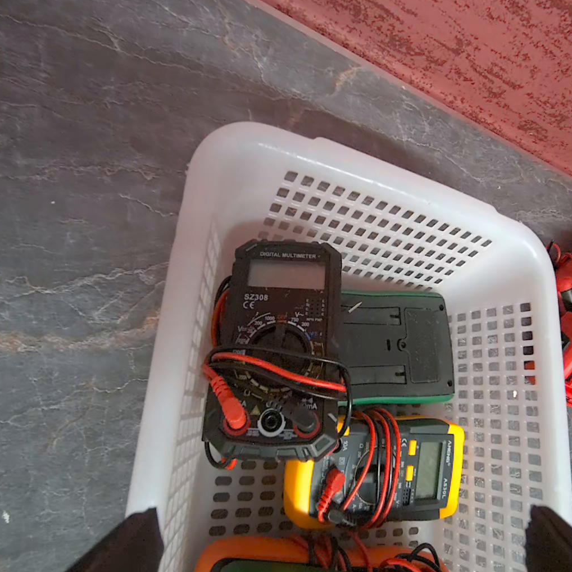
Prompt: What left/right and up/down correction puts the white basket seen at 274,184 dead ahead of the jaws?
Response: 3.8 centimeters left and 5.2 centimeters up

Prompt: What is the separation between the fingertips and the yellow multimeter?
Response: 20.2 centimeters

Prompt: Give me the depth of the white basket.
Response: 22.1 centimeters

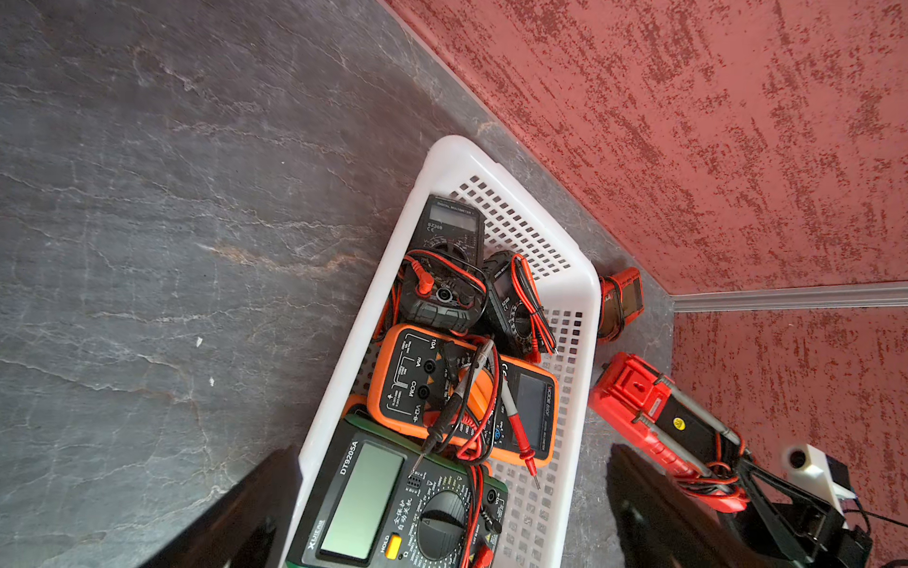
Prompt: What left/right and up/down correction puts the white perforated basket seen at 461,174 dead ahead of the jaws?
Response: 1.0 centimeters right and 3.9 centimeters up

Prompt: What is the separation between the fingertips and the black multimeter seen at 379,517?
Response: 17.0 centimeters

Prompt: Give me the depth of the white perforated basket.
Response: 28.7 centimeters

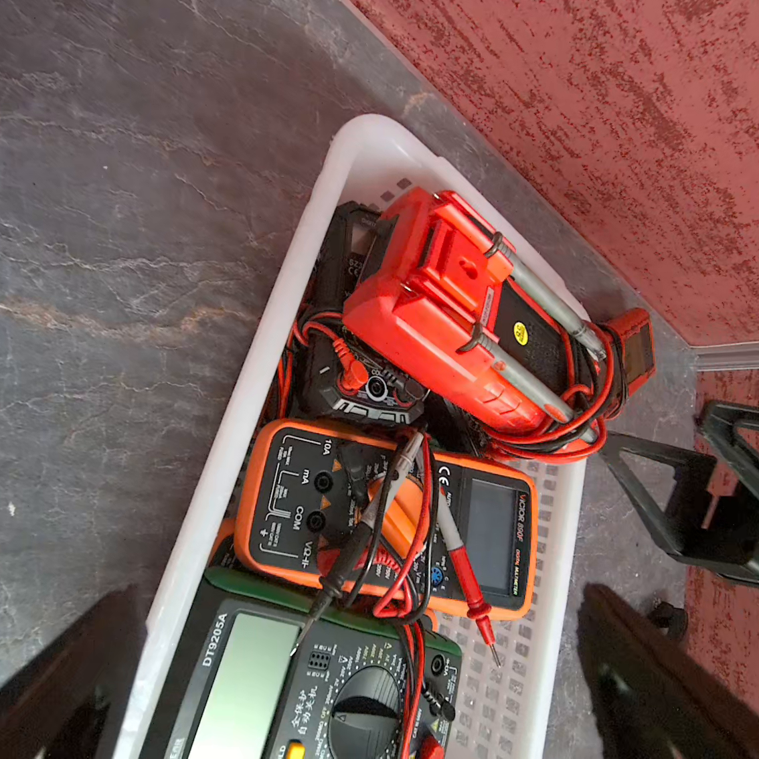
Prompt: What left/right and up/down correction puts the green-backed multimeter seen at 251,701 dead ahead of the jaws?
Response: 4.7 centimeters left and 13.3 centimeters down

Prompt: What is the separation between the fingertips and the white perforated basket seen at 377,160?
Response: 21.5 centimeters

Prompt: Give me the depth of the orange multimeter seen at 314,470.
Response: 23.8 centimeters

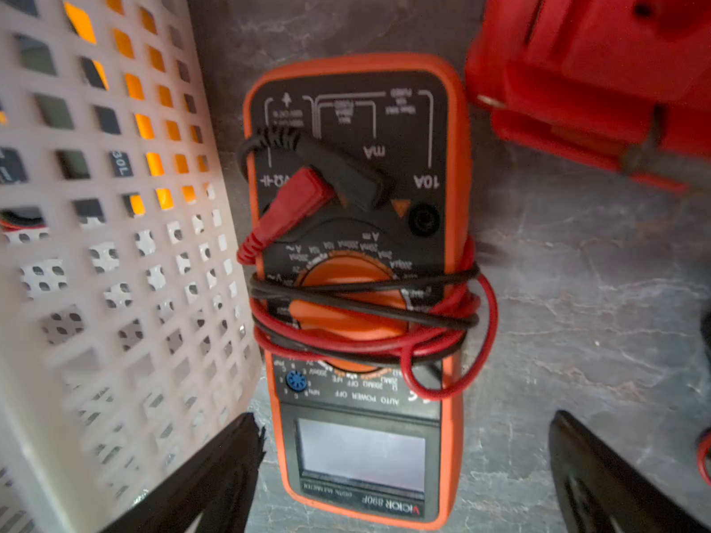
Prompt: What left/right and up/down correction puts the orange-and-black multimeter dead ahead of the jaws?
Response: 1.3 centimeters left and 3.0 centimeters down

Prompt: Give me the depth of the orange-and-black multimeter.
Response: 12.3 centimeters

